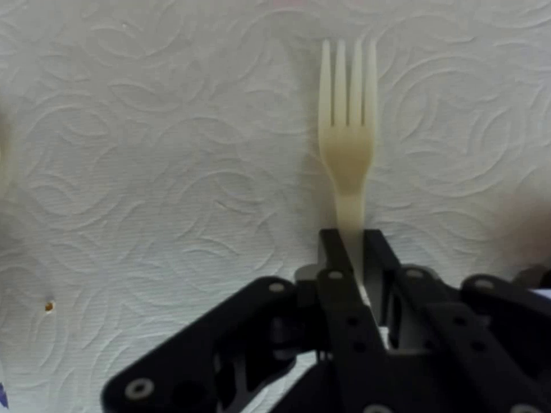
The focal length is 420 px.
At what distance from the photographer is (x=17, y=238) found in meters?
0.189

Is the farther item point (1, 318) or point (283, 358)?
point (1, 318)

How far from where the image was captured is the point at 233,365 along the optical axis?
0.331ft

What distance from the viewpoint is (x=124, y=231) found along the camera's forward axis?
0.184 metres

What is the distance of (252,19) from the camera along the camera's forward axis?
0.182m

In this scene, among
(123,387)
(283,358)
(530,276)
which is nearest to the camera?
(123,387)

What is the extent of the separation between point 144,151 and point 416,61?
12.2cm

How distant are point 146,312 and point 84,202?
5.7 centimetres

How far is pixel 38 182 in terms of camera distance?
191mm

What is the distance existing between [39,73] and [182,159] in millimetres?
80

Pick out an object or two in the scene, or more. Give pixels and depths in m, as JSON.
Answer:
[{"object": "white paper towel", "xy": [165, 189], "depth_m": 0.184}, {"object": "pale fork", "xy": [348, 150], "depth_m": 0.168}]

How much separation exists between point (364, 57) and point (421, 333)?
0.113 m

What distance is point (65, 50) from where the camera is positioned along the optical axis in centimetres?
19.3

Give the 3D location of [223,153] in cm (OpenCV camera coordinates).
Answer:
(-2.2, -2.3, 18.1)

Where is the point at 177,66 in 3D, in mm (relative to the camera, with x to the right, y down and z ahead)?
(-43, -62, 186)

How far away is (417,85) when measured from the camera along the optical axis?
17.4 centimetres

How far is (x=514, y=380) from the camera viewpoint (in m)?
0.077

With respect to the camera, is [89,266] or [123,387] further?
[89,266]
